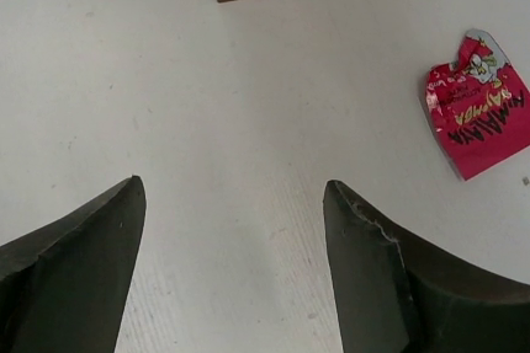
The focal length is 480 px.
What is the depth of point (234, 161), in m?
0.377
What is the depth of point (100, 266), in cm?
10.7
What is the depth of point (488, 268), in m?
0.361
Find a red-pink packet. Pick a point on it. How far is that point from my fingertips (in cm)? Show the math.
Where the fingertips would meet: at (233, 191), depth ≈ 14.9 cm
Red-pink packet: at (485, 115), depth ≈ 38.3 cm
Ahead = object depth - fingertip depth = 38.3 - 14.9 = 23.4 cm
Right of the fingertips ≈ 19.0 cm
Down from the fingertips ≈ -3.5 cm
Straight-line distance = √(ahead² + right² + down²) = √(23.4² + 19.0² + (-3.5)²) = 30.3 cm
